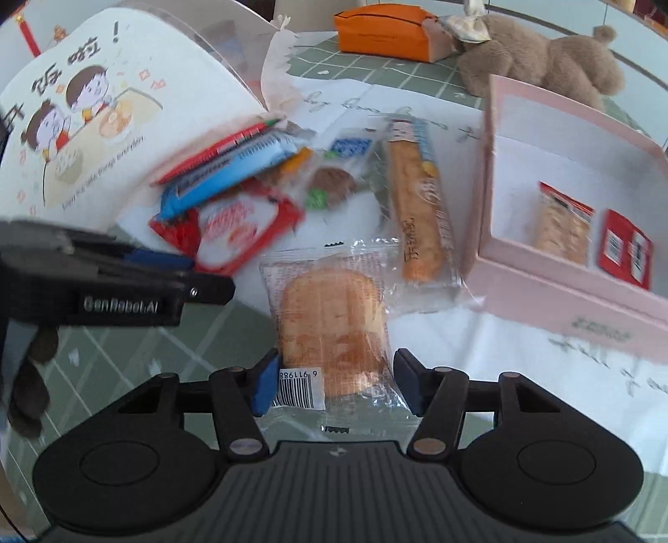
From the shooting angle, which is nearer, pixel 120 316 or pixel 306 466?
pixel 306 466

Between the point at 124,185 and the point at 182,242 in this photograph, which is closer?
the point at 182,242

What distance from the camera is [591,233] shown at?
18.9cm

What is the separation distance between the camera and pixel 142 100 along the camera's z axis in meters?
0.232

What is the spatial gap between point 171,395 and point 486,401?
0.089 metres

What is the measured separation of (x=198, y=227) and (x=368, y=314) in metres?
0.150

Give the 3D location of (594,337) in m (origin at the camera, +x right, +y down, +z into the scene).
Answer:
(0.163, 0.035, 0.145)

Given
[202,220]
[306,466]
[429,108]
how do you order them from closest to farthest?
[306,466], [202,220], [429,108]

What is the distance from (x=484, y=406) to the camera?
0.079 m

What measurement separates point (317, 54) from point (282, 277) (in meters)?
0.429

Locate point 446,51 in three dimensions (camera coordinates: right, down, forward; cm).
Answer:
(15.8, -33.6, 33.9)

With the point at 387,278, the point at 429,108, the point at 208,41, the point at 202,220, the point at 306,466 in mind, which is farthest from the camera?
the point at 208,41

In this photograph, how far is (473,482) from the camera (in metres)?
0.044

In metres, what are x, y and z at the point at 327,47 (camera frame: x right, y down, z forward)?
(-0.016, -0.382, 0.401)

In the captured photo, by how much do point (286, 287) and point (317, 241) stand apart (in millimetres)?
81

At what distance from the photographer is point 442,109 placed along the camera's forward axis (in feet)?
0.924

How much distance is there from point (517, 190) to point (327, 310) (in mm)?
194

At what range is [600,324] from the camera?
0.425ft

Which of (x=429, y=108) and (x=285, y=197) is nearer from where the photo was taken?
(x=285, y=197)

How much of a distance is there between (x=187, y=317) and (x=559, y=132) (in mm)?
357

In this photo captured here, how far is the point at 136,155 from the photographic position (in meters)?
0.249

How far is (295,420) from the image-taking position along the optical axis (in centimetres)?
16.2

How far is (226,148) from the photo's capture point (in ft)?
0.797
